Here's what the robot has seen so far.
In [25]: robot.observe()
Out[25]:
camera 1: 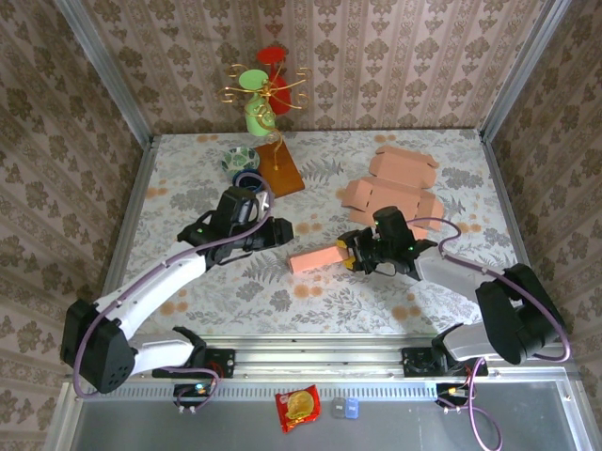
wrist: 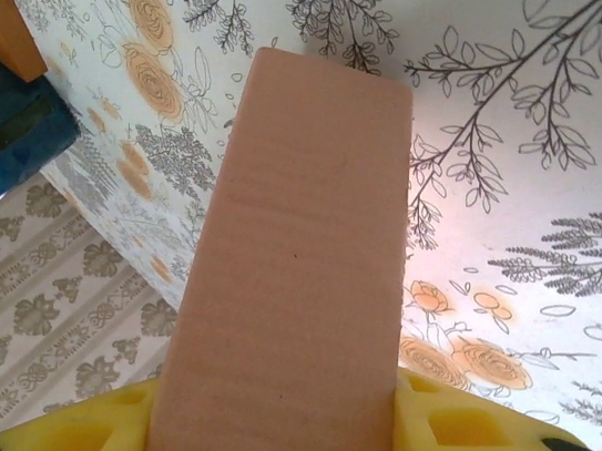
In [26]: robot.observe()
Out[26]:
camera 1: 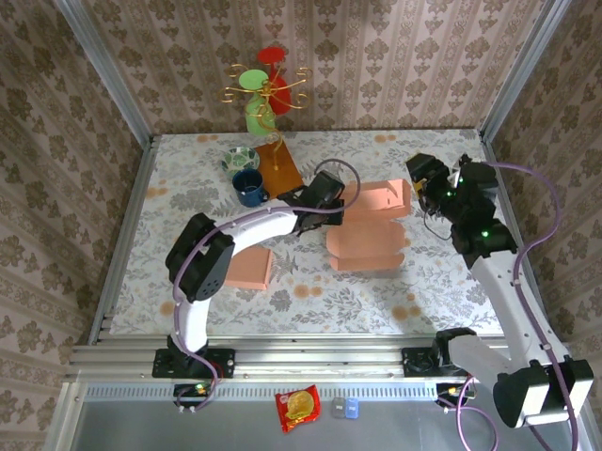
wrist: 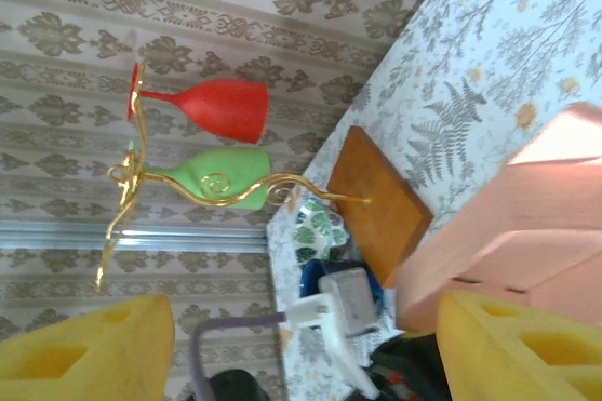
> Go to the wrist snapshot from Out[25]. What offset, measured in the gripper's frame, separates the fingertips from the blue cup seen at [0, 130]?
Shift 17.9 cm left, 0.9 cm up and 22.7 cm forward.
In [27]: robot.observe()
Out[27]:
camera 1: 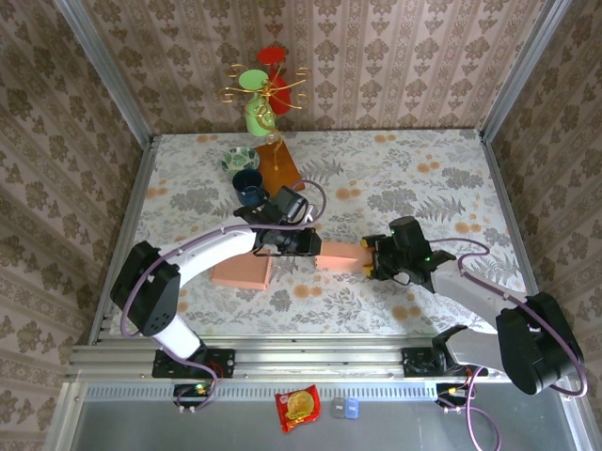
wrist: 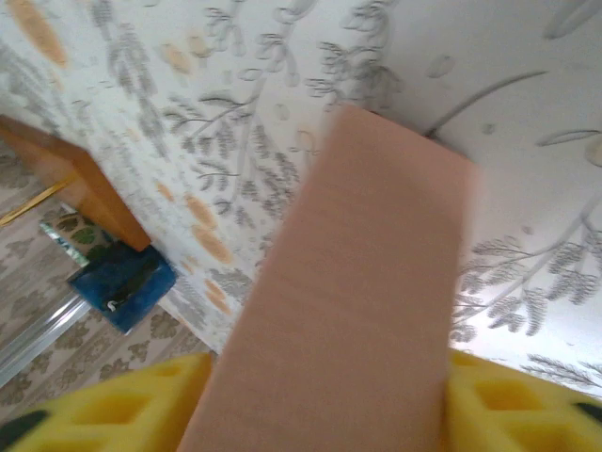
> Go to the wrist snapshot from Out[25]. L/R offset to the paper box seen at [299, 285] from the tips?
0.6 cm right, roughly.
